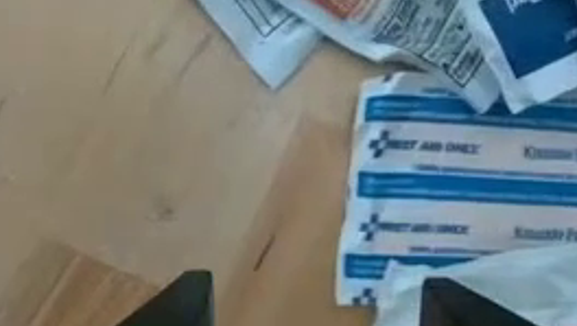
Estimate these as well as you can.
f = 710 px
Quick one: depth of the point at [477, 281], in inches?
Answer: The point at [477, 281] sits about 6.3 in away.
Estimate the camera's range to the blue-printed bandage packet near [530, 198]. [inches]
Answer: The camera is 6.4 in from the blue-printed bandage packet near [530, 198].
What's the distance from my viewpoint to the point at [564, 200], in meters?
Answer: Somewhere near 0.164 m.
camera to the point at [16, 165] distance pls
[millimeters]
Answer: 141 mm.
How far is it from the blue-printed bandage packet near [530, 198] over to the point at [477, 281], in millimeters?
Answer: approx 23 mm
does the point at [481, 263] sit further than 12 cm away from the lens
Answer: Yes
